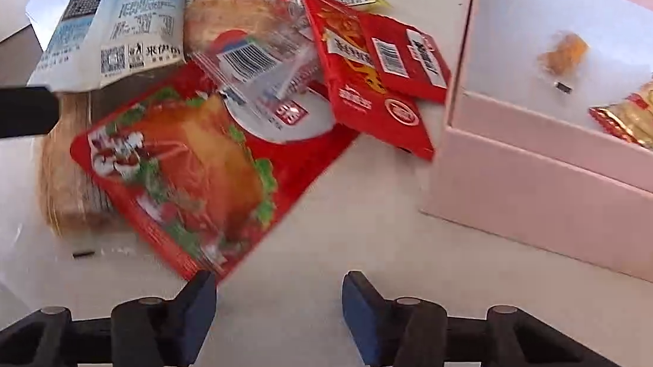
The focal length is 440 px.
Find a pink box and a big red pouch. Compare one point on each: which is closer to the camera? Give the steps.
Pink box: at (523, 166), depth: about 14.1 cm
Big red pouch: at (204, 188), depth: about 18.0 cm
Compare the depths: 14.1 < 18.0
Closer to the camera: pink box
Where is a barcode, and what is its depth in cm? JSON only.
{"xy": [388, 52], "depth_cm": 24.1}
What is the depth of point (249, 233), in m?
0.180
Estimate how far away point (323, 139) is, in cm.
20.7
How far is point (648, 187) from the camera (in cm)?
11.9
